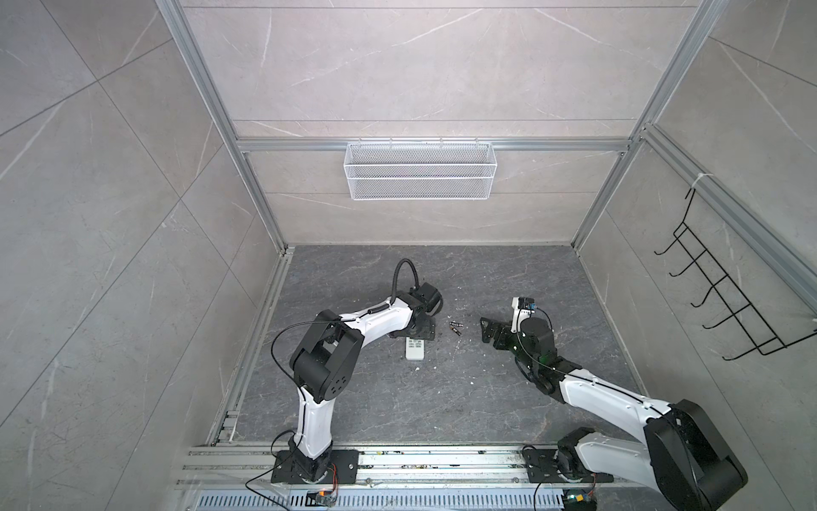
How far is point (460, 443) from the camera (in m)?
0.80
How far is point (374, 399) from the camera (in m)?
0.85
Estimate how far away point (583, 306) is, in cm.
105.4
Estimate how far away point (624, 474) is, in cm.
54.2
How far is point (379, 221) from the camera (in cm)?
117.5
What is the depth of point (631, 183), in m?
0.97
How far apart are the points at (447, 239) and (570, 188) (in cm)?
47.4
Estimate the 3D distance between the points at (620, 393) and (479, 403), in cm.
40.1
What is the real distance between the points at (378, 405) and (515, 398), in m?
0.38
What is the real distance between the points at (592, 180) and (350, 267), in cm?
89.8
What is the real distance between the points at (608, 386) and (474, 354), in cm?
42.9
